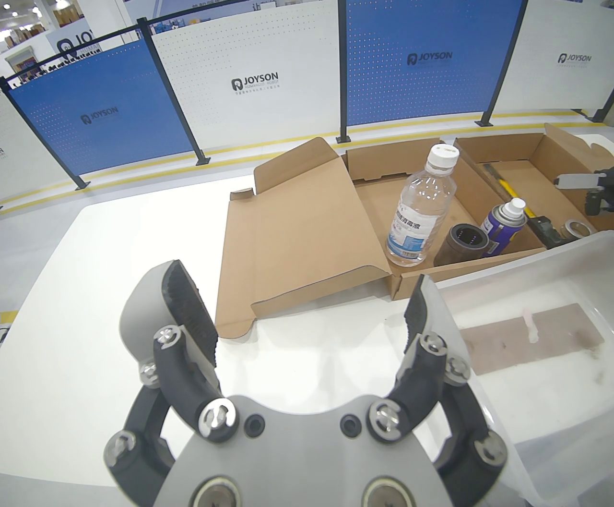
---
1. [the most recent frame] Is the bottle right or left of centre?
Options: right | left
right
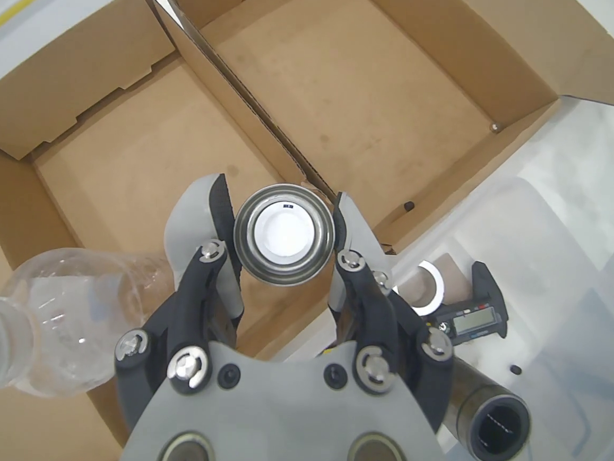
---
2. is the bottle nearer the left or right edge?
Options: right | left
left
